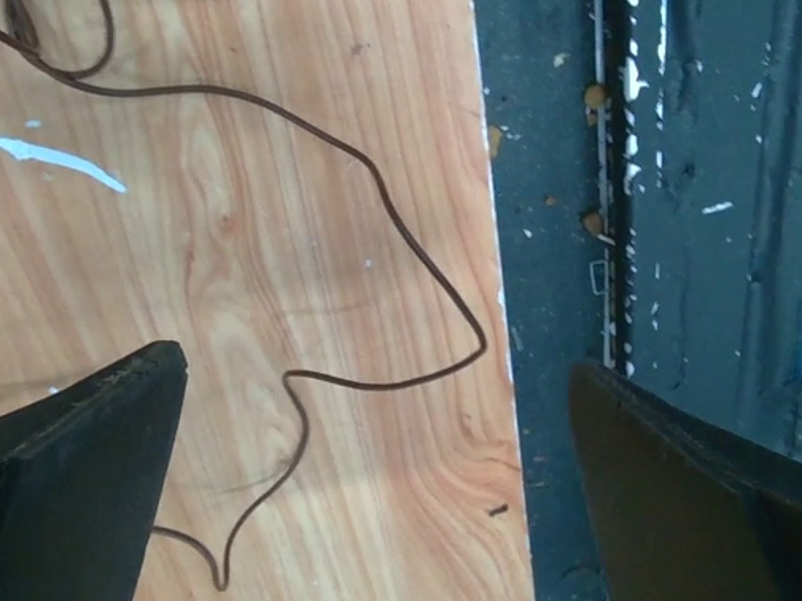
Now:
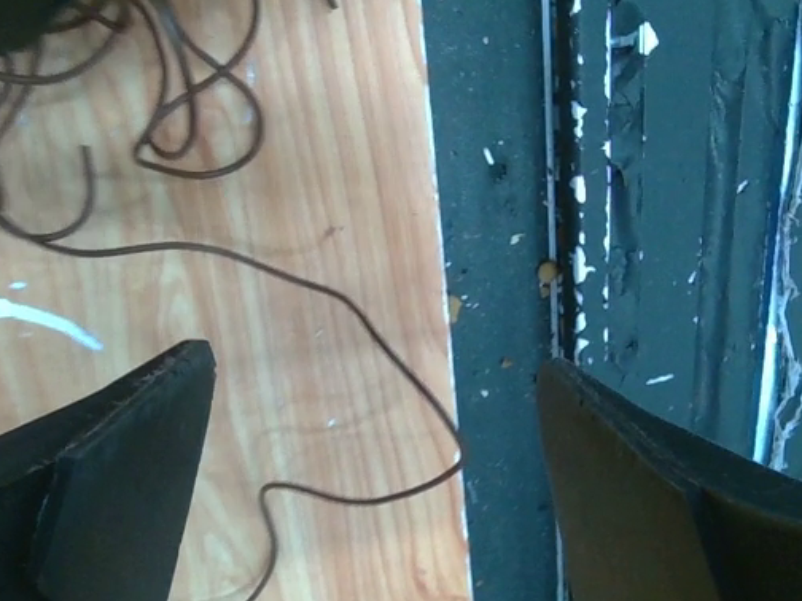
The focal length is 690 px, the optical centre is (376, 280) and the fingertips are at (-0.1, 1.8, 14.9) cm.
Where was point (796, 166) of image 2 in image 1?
out of view
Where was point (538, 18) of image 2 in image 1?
out of view
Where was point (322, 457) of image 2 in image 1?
[348, 334]
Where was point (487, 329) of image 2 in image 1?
[530, 163]
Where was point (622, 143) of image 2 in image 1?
out of view
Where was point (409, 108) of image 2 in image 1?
out of view
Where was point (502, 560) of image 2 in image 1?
[548, 409]
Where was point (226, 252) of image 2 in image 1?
[249, 96]
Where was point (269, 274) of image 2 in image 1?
[294, 122]
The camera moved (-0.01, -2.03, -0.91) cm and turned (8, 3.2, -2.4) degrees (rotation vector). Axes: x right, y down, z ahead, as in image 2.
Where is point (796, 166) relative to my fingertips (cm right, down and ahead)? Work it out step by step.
Match in image 1: out of view, so can't triangulate
Depth by eye ≈ 19.8 cm
Right of the camera ≈ 12.2 cm
Down from the camera ≈ -3.3 cm
From the fingertips = (right, down, depth) - fingertips = (12.2, -3.3, 19.8) - (-0.1, 1.8, 14.9) = (12.3, -5.1, 4.9) cm
Between the fingers? no
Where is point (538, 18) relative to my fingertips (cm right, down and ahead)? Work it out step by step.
Match in image 1: out of view, so can't triangulate
Depth by eye ≈ 18.5 cm
Right of the camera = (x - centre x) × depth / focal length = (538 - 376) × 18.5 / 690 = 4.3 cm
Down from the camera = (y - centre y) × depth / focal length = (18 - 280) × 18.5 / 690 = -7.0 cm
From the fingertips = (right, down, depth) - fingertips = (4.3, -7.0, 18.5) - (-0.1, 1.8, 14.9) = (4.4, -8.8, 3.6) cm
Between the fingers? no
